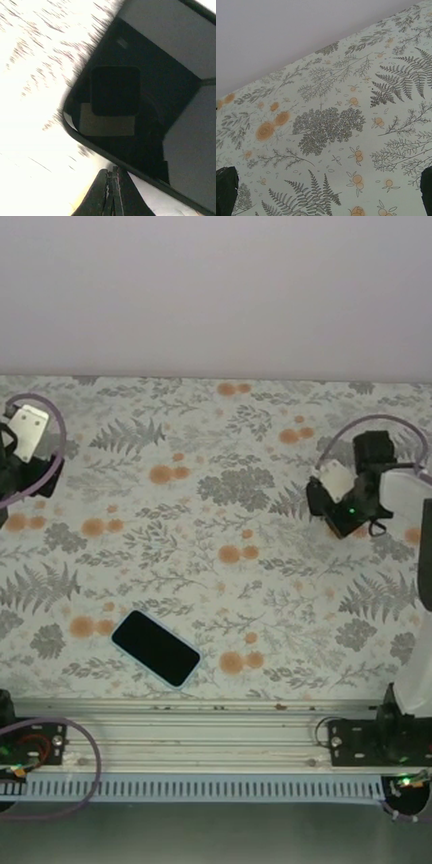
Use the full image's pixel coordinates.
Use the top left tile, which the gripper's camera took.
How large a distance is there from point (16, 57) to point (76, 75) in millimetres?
29

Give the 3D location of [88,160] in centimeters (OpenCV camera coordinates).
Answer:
(-1.0, 2.6, 9.5)

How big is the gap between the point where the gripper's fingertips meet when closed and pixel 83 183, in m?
0.015

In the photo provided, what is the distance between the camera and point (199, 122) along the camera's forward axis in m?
0.092

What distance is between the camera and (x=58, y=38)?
9.0 cm

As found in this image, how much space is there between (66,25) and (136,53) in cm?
3.5

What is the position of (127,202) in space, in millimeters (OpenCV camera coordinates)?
(6, 30, 61)

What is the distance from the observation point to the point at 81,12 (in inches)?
3.50

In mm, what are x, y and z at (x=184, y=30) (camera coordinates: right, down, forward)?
(36, -36, 90)

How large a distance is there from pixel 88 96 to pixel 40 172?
0.044 m

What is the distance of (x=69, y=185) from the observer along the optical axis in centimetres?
9.6

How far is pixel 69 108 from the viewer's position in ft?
0.304

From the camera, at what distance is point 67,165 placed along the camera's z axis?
0.312 feet

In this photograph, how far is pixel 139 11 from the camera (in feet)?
0.294

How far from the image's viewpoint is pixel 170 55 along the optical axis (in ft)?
0.298

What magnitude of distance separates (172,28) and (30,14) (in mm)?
66

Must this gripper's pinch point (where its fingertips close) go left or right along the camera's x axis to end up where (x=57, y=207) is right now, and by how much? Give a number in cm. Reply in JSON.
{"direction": "left", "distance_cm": 2.8}

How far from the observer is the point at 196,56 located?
91 millimetres

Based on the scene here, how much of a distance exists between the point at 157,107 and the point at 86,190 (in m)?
0.054

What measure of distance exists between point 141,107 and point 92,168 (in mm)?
38

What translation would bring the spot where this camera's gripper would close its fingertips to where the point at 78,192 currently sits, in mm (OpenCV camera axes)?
(-18, 8, 1)
